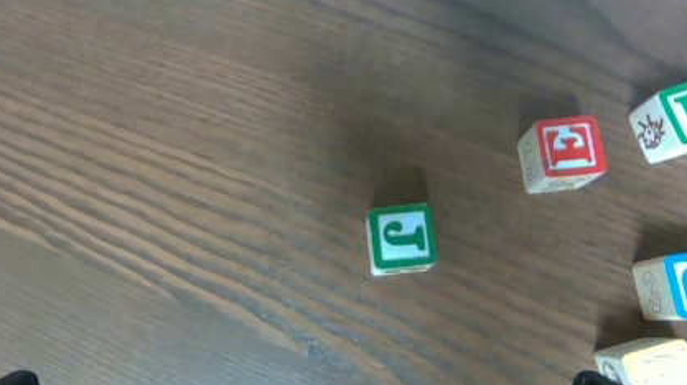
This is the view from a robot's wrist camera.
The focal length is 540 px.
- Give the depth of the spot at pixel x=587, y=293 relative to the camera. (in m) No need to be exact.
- 0.29 meters.
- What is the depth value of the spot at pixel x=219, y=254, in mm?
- 292 millimeters.
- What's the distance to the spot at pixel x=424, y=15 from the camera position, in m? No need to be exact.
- 0.33 meters.
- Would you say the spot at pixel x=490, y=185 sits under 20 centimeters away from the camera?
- No.
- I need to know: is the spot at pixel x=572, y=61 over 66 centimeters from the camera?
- No.
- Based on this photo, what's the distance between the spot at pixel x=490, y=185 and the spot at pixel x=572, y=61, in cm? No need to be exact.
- 9 centimeters.
